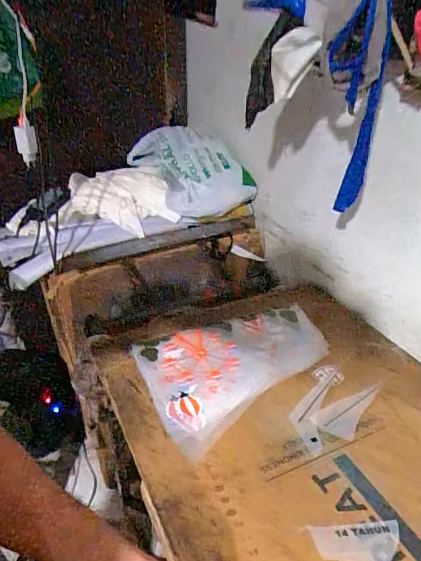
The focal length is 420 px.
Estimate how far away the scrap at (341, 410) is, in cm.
76.6
